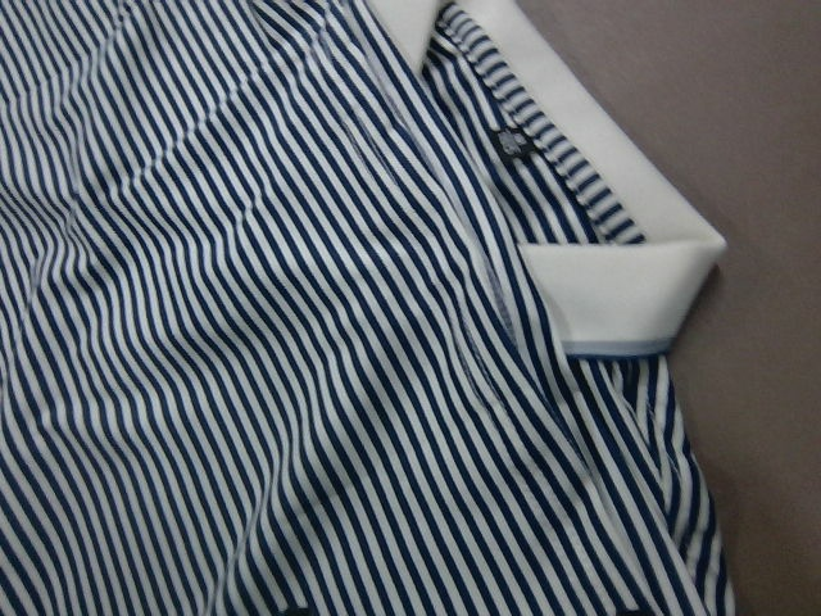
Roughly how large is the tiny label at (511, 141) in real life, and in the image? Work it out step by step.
Physical size ≈ 1.2 cm
Opposite edges: (496, 148), (526, 136)
Apparent size = √((526 − 496)² + (148 − 136)²) = 32 px
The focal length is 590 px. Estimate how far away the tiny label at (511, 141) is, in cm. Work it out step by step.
Distance from the camera = focal length × physical size / apparent size = 590 × 1.2 / 32 = 22.1 cm
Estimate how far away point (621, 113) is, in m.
0.222
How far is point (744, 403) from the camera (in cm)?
18.9
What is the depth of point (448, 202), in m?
0.219
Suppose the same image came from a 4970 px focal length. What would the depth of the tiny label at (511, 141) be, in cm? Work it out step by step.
Distance from the camera = focal length × physical size / apparent size = 4970 × 1.2 / 32 = 186.4 cm
